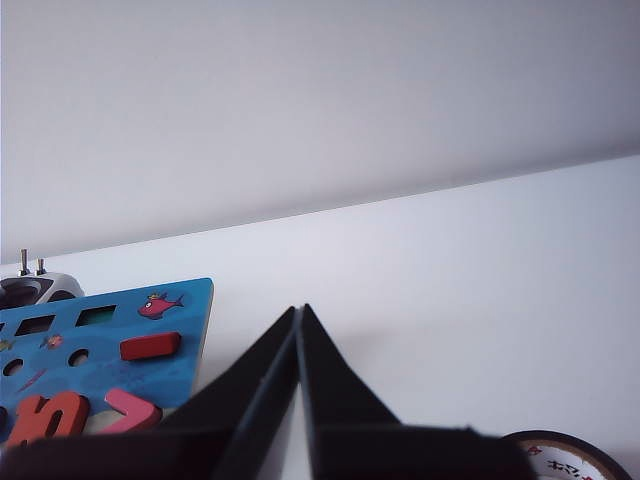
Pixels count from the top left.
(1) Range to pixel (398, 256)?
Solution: Approximately 17.2 inches.
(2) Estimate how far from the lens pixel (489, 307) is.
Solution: Approximately 13.3 inches.
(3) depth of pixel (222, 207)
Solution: Approximately 24.7 inches.
